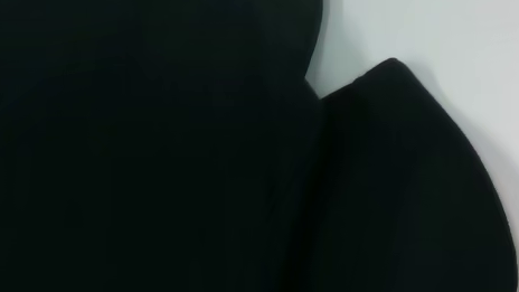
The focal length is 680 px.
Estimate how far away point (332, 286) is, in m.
0.225
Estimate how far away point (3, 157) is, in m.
0.342
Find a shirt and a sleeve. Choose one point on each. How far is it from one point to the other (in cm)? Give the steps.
Shirt: pixel (77, 78), depth ~ 35.1 cm
Sleeve: pixel (414, 213), depth ~ 22.7 cm
Gap in the image plane ~ 14.0 cm
Depth gap = 35.1 - 22.7 = 12.4 cm
Distance = sqrt(gap in the image plane**2 + depth gap**2) = sqrt(14.0**2 + 12.4**2) = 18.7 cm
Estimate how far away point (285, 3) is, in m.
0.317
